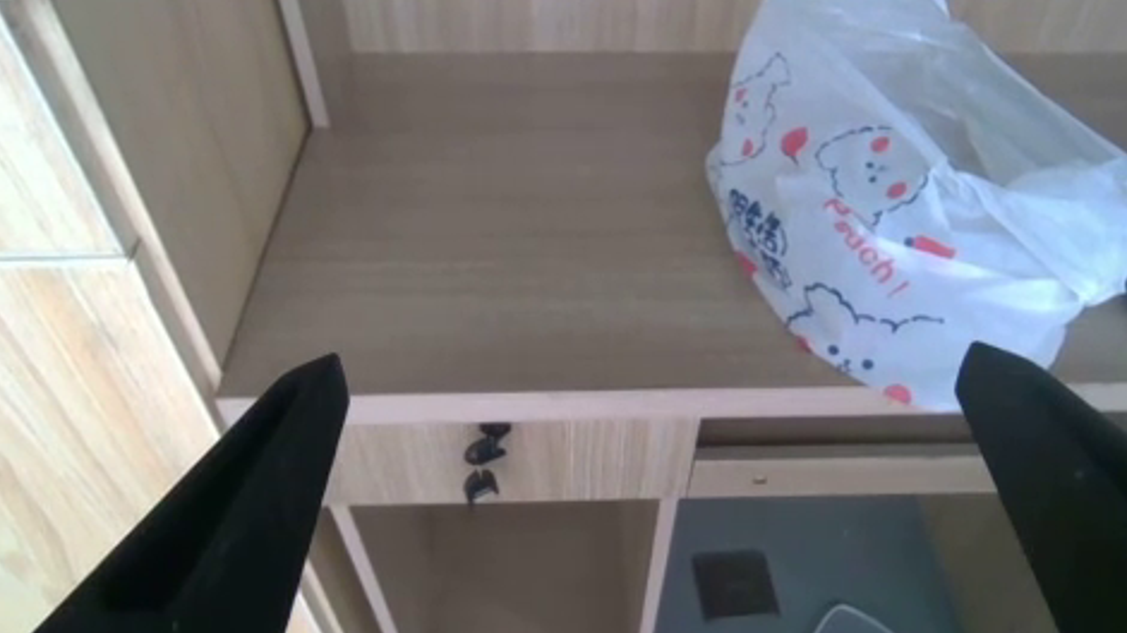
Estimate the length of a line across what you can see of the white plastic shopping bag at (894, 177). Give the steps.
Actual span ≈ 30.7 cm
Edges: (748, 31), (1061, 344)
Span in the image = √((1061 - 748)² + (344 - 31)²) = 443 px
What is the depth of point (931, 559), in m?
1.168
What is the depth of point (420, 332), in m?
0.526
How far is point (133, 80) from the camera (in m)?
0.392
